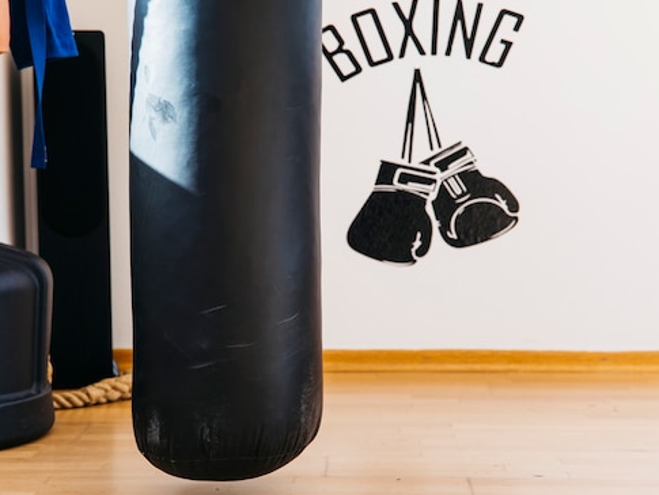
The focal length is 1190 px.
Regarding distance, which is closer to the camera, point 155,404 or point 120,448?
point 155,404

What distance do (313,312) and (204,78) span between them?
395 millimetres

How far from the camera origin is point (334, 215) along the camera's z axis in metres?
3.36

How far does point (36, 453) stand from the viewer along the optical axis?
238cm

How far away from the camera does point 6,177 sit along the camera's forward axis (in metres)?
3.17

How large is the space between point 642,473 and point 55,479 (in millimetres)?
1062

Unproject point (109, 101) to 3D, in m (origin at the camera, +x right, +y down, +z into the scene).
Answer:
(-0.62, -0.41, 3.33)

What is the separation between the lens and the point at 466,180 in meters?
3.35

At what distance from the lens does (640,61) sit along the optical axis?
3.31 m

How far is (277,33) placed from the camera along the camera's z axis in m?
1.73

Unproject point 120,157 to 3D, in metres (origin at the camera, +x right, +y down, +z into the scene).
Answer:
(-0.59, -0.26, 3.36)

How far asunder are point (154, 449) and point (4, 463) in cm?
62

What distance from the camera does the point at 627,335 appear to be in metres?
3.34

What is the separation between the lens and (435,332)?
11.0ft

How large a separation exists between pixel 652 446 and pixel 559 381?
80 cm

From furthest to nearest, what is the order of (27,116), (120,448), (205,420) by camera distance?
(27,116) → (120,448) → (205,420)

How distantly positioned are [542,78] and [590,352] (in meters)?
0.78

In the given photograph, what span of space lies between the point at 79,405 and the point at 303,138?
1346mm

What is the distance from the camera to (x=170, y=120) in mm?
1741

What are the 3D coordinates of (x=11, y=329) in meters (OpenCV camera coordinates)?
(-0.65, 0.17, 2.44)

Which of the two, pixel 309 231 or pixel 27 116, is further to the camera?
pixel 27 116

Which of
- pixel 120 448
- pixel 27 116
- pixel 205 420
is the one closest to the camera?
pixel 205 420

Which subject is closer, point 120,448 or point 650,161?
point 120,448
